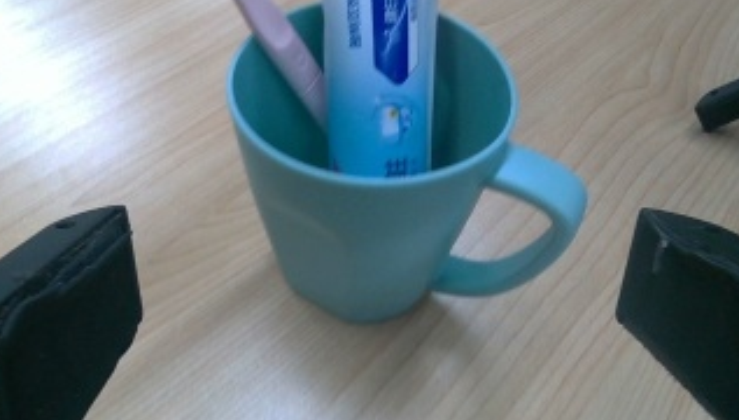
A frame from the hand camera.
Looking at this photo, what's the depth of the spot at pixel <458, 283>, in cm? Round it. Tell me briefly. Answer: Maybe 20 cm.
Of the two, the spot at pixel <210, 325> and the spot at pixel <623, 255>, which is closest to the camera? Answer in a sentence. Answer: I'd say the spot at pixel <210, 325>.
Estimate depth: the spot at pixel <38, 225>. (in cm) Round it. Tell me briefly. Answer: Somewhere near 23 cm.
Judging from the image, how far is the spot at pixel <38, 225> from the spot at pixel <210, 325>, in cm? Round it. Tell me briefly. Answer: 10 cm
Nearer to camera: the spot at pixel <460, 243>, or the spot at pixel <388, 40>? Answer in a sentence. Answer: The spot at pixel <388, 40> is closer to the camera.
